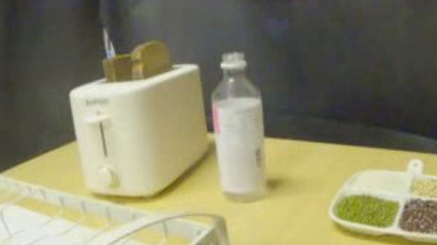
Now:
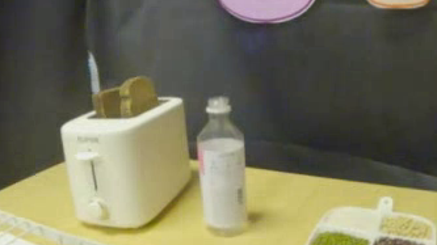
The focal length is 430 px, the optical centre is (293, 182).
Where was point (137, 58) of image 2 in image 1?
[152, 35]
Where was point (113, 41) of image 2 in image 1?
[128, 20]
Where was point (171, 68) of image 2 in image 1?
[188, 43]
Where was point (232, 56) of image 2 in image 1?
[251, 29]
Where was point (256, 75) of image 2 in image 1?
[276, 46]
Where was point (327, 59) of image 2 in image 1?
[348, 26]
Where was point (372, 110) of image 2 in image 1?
[396, 78]
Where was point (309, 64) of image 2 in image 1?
[329, 33]
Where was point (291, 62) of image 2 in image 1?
[311, 31]
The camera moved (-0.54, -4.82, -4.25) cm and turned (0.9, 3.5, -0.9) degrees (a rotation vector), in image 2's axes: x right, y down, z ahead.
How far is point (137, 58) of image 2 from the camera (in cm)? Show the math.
Same point in image 1: (152, 35)
Lens distortion: too large to triangulate
Depth ≈ 100.6 cm
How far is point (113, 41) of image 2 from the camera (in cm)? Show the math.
Same point in image 1: (128, 20)
Lens distortion: too large to triangulate
Depth ≈ 102.1 cm
